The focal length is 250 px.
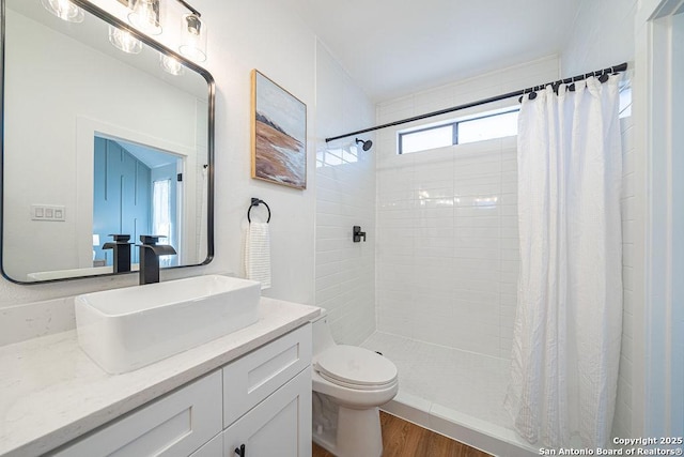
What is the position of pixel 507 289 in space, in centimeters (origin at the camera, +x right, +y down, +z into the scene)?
(144, 53, 221)

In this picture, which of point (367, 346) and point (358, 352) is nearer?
point (358, 352)

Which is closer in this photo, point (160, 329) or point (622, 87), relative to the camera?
point (160, 329)

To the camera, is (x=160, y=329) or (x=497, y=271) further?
(x=497, y=271)

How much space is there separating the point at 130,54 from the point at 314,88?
1156 mm

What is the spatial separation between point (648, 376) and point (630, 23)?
142 centimetres

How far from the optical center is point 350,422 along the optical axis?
4.41 ft

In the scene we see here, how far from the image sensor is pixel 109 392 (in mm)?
495

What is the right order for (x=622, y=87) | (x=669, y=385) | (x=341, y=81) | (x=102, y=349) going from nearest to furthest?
(x=102, y=349), (x=669, y=385), (x=622, y=87), (x=341, y=81)

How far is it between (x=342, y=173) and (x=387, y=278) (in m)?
1.28

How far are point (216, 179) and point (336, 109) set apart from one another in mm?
1305

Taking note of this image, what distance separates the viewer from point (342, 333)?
2.19m

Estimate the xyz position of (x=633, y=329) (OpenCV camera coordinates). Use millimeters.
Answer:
(1200, 414, 1041)

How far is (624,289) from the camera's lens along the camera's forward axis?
3.74ft

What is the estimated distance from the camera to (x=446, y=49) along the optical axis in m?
1.97

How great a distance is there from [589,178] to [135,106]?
2004 millimetres

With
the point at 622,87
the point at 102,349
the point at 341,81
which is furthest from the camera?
the point at 341,81

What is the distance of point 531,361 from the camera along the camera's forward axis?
134cm

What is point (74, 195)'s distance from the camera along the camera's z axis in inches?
31.4

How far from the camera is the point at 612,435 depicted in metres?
1.21

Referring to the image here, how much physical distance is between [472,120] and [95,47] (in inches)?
104

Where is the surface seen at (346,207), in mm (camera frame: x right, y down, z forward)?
(43, -192, 2264)

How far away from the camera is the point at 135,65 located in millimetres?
948
